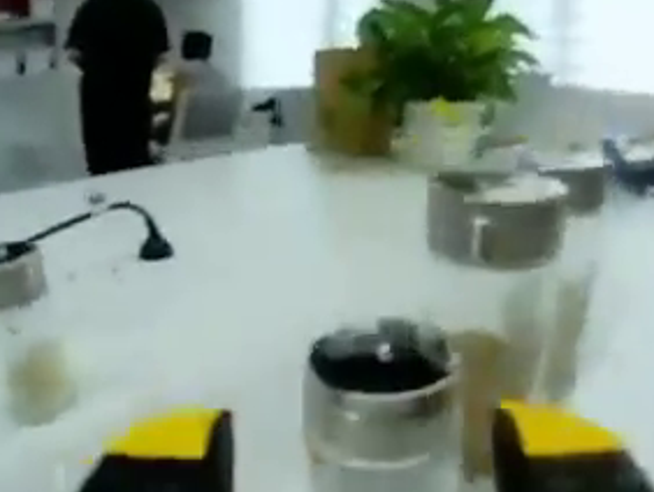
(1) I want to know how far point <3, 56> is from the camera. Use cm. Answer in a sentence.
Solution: Point <3, 56> is at a depth of 367.7 cm.
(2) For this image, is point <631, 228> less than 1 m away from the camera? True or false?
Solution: true
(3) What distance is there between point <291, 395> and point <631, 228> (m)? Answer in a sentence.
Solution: The estimated distance from point <631, 228> to point <291, 395> is 0.469 m.
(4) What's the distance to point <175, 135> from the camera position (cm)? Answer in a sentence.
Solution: Point <175, 135> has a depth from the camera of 241.9 cm.
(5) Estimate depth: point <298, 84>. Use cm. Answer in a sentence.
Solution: From where the picture was taken, point <298, 84> is about 365.9 cm away.
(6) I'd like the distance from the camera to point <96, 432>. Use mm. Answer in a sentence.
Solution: In this image, the depth of point <96, 432> is roughly 218 mm.
